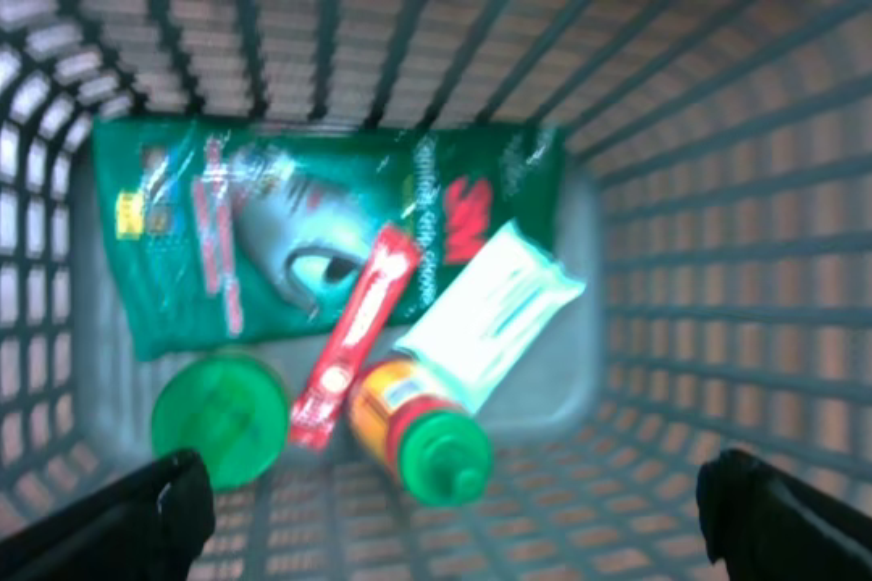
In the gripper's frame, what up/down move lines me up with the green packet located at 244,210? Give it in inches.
Down: 0.8 in.

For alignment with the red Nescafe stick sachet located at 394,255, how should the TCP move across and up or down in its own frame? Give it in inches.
Left: 1.8 in, then down: 2.3 in.

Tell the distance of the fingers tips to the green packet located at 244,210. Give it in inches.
~10.3 in.

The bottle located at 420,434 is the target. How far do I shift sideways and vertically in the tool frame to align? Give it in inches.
Left: 0.7 in, then down: 3.2 in.

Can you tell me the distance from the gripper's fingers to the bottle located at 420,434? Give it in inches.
~5.2 in.

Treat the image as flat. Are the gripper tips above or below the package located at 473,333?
Below.

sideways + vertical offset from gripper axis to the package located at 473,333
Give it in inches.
Right: 0.3 in, then down: 4.3 in.

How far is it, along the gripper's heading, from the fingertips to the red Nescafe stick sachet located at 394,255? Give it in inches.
~9.9 in.

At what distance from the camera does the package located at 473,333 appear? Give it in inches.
~14.1 in.

